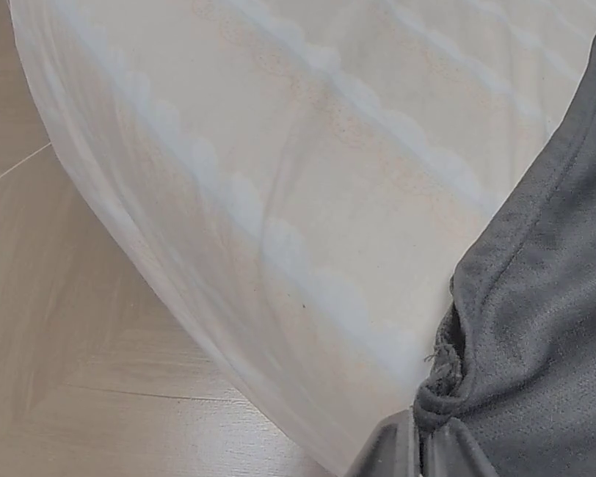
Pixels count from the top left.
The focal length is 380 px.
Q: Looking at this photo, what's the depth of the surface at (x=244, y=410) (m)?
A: I'd say 0.493 meters.
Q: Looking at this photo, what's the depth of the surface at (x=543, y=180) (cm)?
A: Roughly 14.7 centimeters.
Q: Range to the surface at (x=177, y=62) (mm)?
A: 181 millimeters, roughly.
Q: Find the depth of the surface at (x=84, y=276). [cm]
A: The depth is 56.5 centimeters.
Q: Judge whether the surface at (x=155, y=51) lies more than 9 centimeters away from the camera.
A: Yep.
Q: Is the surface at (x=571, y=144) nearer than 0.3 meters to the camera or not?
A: Yep.
